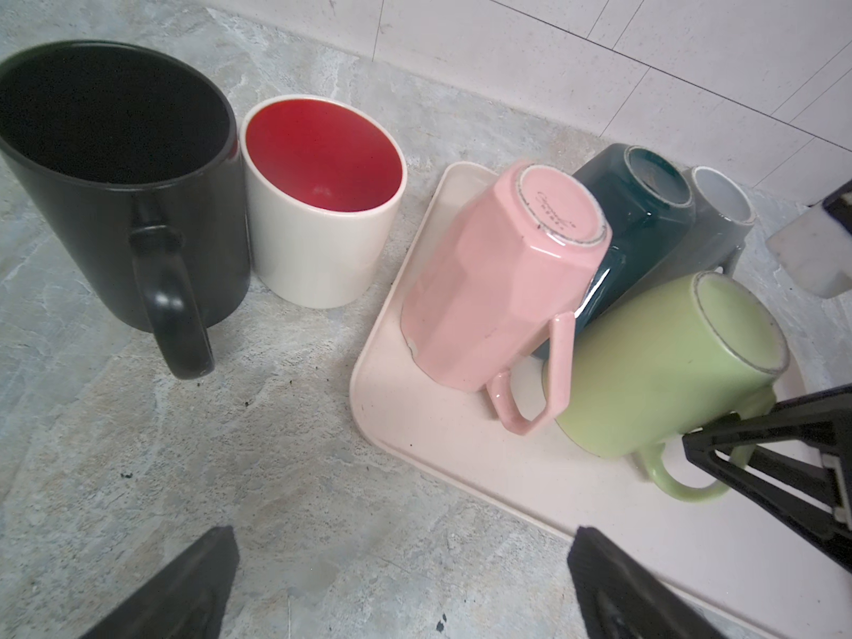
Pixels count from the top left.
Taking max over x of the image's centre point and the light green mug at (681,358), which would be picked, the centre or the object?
the object
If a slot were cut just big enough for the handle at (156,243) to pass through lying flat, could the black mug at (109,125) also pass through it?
no
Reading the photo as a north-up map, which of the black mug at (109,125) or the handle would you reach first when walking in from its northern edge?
the black mug
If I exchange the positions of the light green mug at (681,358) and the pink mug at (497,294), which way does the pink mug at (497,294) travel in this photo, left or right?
right
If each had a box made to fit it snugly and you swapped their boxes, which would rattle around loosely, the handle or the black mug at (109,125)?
the handle
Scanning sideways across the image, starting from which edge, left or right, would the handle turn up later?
right
